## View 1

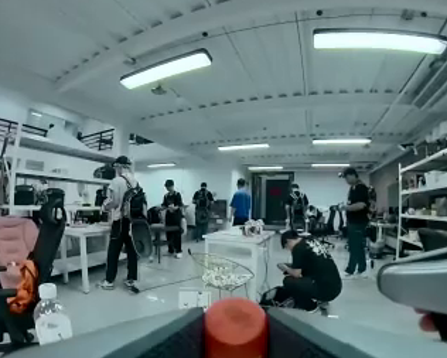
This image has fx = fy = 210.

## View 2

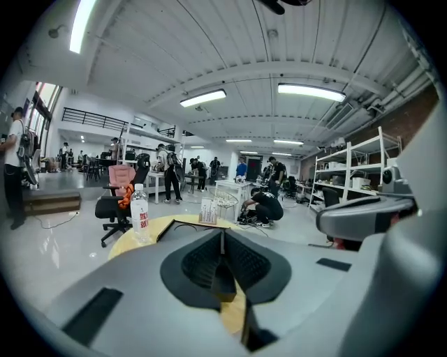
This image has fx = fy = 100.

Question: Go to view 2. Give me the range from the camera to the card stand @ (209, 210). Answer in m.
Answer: ~0.59 metres

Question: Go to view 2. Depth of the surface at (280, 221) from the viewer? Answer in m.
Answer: ~2.32 metres

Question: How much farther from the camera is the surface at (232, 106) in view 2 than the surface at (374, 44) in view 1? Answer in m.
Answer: 1.27 metres

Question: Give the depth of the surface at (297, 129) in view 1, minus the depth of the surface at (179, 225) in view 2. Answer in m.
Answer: 4.39 metres

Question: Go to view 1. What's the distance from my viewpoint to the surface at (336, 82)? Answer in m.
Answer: ~2.87 metres

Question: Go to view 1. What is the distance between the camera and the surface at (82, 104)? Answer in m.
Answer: ~3.33 metres

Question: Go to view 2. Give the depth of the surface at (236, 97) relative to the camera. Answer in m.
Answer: ~2.33 metres

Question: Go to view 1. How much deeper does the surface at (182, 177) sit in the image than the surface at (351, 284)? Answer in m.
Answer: ~2.77 metres

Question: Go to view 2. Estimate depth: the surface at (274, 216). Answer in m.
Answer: ~1.91 metres

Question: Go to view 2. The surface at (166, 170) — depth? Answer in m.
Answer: ~2.56 metres

